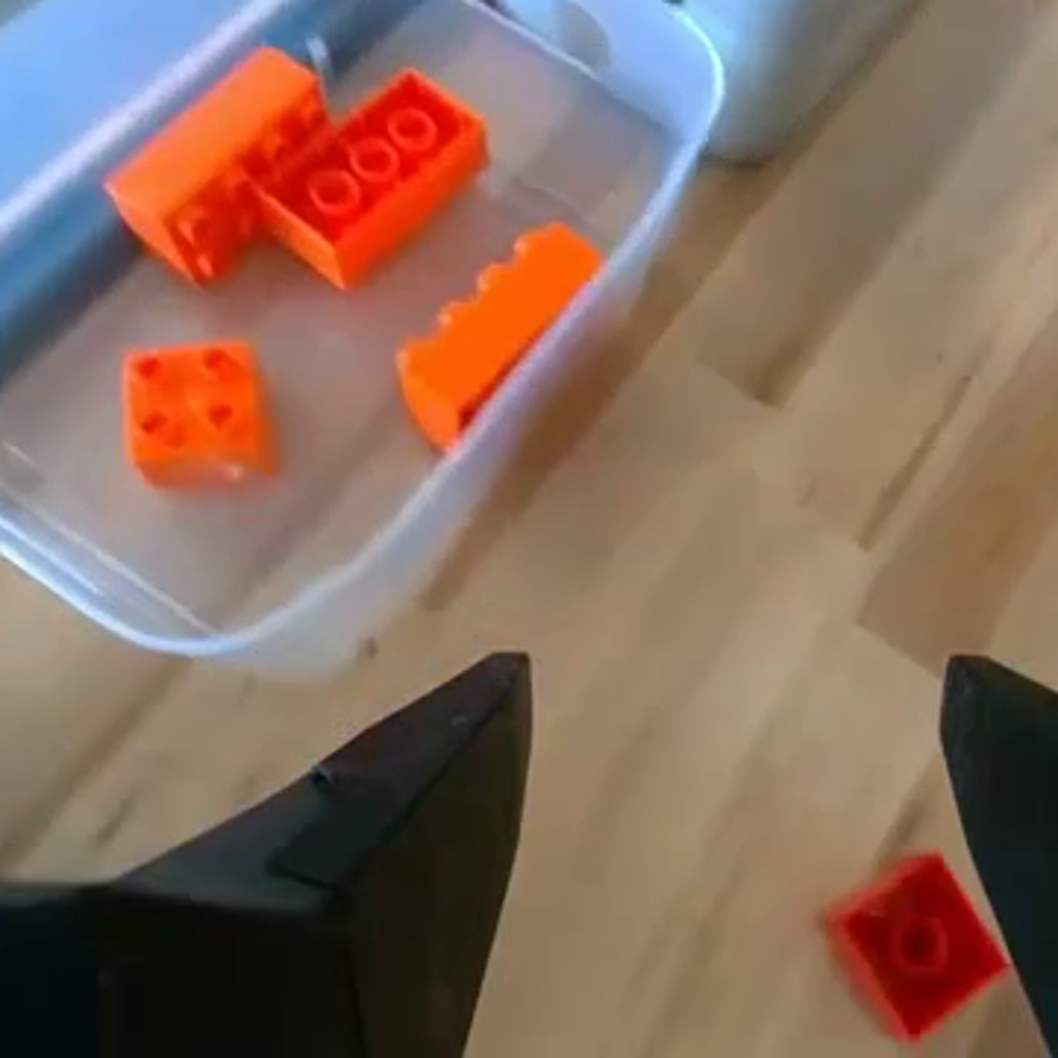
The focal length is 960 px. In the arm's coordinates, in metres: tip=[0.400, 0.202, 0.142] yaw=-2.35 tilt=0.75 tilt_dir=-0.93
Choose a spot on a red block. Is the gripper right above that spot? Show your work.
Red block: at (918, 953)
Where the gripper would land: (635, 830)
Gap right in the picture ≈ 0.069 m
Gap up in the picture ≈ -0.030 m
Picture right, in the arm's axes = (cos(yaw), sin(yaw)) = (cos(-2.35), sin(-2.35)) = (-0.703, -0.711)
Picture up, in the arm's axes = (-sin(yaw), cos(yaw)) = (0.711, -0.703)
Move = gap right × picture right + gap up × picture up = 0.069 × (-0.703, -0.711) + (-0.030) × (0.711, -0.703) = (-0.070, -0.028) m
Goal = tip + move = (0.400, 0.202) + (-0.070, -0.028) = (0.330, 0.174) m
Distance to move = √((-0.070)² + (-0.028)²) = 0.075 m
Lined up (within 0.02 m)? 0.075 ≥ 0.02, so no
